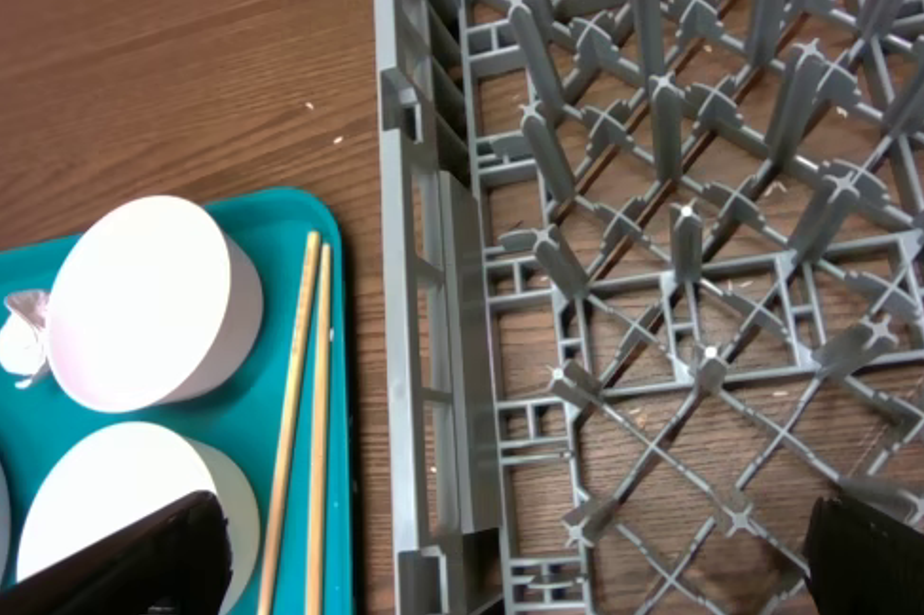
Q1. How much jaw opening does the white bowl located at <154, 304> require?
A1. approx. 11.8 centimeters

